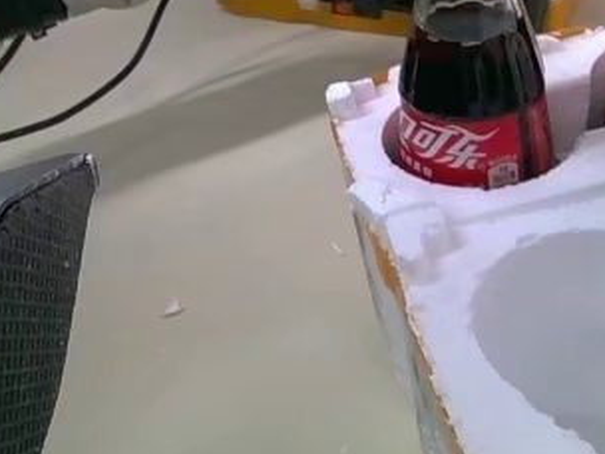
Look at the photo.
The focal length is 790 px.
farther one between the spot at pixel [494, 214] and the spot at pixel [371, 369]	The spot at pixel [371, 369]
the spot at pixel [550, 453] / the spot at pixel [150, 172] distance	31.8 cm
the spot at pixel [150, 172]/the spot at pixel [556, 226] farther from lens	The spot at pixel [150, 172]
